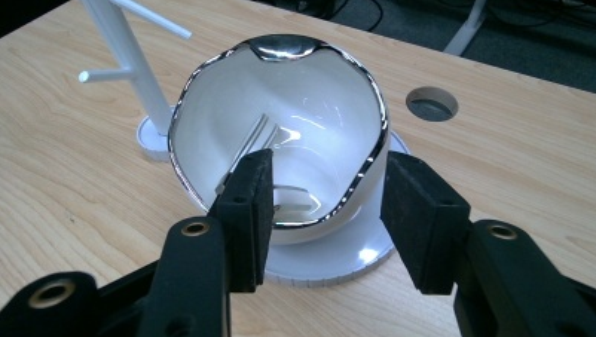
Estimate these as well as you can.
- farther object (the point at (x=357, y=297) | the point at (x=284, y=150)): point at (x=284, y=150)
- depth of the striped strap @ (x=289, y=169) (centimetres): No striped strap in this image
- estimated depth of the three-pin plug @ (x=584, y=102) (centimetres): No three-pin plug in view
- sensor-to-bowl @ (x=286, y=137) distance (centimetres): 25.5
